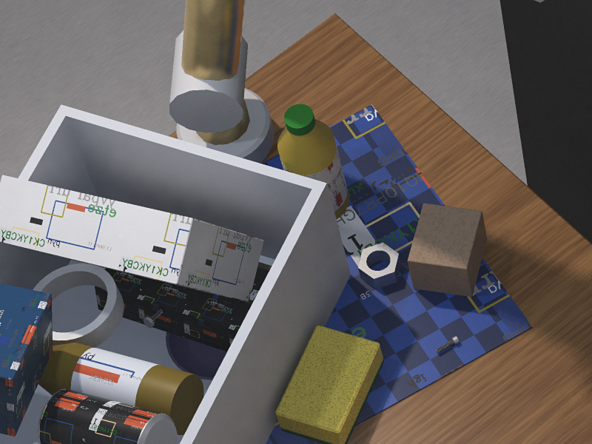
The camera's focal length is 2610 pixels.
### Find the depth of pixel (534, 9). [meters] Round it. Reply in plain English.
3.0 meters or so.

### Along the viewing direction, how far away is the bottle at (313, 153) in meters? Round it. Reply in plain English.
Somewhere near 2.6 meters.

### Check whether the distance from the camera to the bolt at (448, 344) is below 3.3 meters.
yes

### If I'm looking through this camera, how far away is the box at (128, 238) in meters? Round it. Reply in plain English.
The box at (128, 238) sits about 2.5 meters away.

